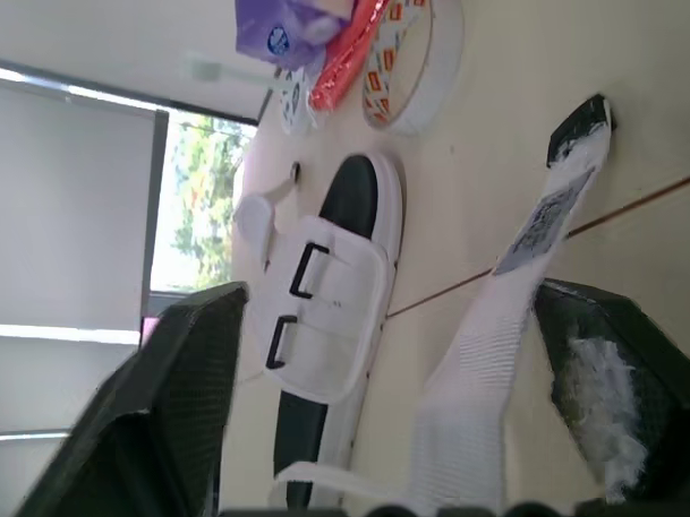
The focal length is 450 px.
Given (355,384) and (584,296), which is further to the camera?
(355,384)

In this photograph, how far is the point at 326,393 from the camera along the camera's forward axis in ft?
0.883

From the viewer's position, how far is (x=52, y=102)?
3.194 feet

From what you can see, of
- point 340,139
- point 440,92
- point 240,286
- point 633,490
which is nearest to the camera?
point 633,490

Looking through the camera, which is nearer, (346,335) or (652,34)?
(652,34)

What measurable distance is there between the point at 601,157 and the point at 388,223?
137 mm

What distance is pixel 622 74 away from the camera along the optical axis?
13.3 cm

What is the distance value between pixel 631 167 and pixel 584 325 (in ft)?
0.243

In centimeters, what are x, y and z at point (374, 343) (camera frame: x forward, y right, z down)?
(26.1, 1.7, 5.0)

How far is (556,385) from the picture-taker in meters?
0.086

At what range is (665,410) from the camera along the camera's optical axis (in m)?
0.059

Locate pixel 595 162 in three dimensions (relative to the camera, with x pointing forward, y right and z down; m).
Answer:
(0.127, 0.073, -0.028)

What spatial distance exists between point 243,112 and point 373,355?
81.7 cm

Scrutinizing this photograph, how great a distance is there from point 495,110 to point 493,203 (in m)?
0.041

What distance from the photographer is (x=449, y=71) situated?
22.5cm

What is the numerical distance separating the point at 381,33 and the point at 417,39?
0.038m

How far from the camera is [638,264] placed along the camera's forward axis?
0.395 ft

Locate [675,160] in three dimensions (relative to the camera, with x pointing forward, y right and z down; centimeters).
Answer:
(11.5, 8.8, -2.6)

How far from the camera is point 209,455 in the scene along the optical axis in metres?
0.074

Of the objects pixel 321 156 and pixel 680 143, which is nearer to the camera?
pixel 680 143

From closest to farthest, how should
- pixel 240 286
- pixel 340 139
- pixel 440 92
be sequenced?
pixel 240 286
pixel 440 92
pixel 340 139

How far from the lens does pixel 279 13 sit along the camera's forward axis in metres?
0.317

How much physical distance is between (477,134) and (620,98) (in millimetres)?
71
